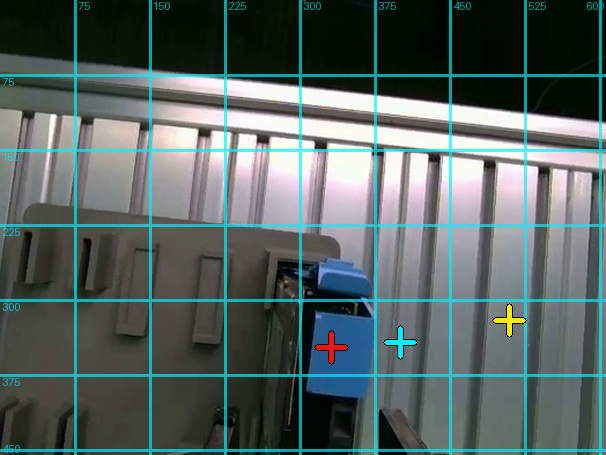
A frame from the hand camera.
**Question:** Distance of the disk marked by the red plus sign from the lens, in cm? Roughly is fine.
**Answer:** 15

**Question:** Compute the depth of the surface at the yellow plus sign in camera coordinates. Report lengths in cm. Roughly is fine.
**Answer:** 32

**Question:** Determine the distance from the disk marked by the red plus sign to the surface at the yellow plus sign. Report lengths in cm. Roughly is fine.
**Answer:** 22

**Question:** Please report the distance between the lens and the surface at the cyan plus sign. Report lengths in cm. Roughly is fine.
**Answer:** 31

